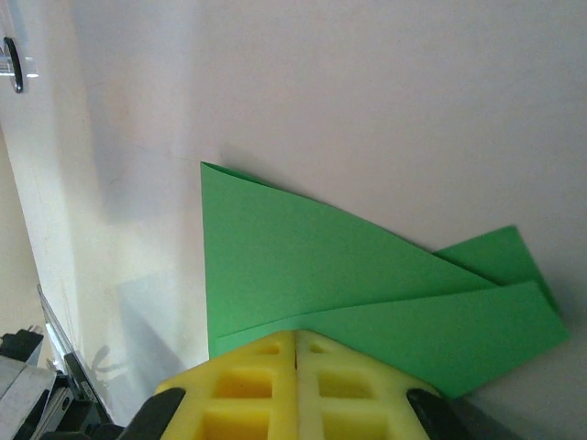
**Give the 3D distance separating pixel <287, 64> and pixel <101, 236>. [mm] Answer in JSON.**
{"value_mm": 197}

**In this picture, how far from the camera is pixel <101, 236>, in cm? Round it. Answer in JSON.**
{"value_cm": 23}

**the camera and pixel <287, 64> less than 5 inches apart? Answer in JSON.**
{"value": true}

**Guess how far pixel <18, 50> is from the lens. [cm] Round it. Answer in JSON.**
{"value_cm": 30}

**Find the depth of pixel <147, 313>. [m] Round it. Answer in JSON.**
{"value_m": 0.19}

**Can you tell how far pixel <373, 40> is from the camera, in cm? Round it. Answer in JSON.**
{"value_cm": 6}

